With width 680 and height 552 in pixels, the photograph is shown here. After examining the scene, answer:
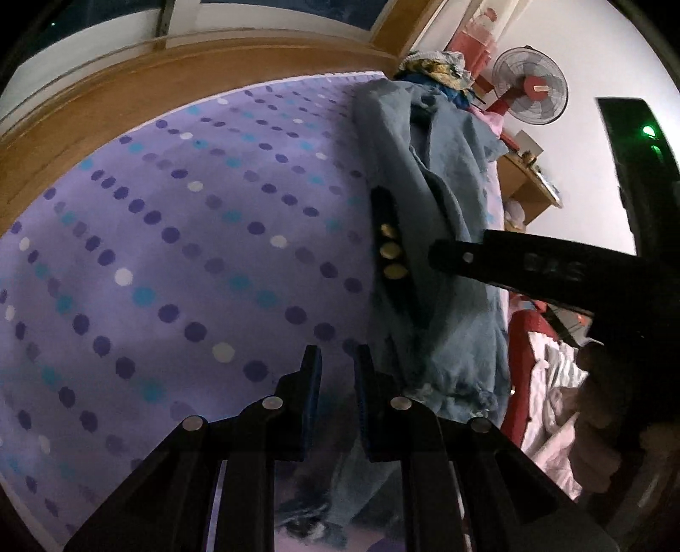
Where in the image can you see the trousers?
(451, 233)

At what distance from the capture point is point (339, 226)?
8.55 inches

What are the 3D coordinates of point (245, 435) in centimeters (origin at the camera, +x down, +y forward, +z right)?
(4.4, 6.3, -2.7)

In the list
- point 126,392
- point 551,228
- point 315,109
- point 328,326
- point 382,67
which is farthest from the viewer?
point 551,228

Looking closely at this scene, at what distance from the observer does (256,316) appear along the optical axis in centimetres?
15.4

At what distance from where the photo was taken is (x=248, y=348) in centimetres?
14.3

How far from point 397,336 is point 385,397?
10.2 centimetres

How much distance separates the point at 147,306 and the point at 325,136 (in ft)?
0.871

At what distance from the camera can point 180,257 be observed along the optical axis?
0.485 feet

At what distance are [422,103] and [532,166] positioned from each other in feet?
3.813

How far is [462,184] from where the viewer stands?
299 millimetres

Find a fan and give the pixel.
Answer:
(531, 85)

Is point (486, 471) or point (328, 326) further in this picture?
point (328, 326)

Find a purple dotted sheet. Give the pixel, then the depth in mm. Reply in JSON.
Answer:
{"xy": [191, 255], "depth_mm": 152}

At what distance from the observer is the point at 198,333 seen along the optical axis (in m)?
0.134

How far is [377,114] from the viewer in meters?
0.297

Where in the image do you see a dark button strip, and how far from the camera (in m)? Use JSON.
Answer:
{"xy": [389, 255], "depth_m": 0.220}

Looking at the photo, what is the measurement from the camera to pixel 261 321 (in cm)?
15.4

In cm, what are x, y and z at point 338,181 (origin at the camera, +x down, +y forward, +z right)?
(-10.2, 24.5, 0.0)

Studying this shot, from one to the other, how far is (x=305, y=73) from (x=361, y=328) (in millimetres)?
446

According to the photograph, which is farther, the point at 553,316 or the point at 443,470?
the point at 553,316
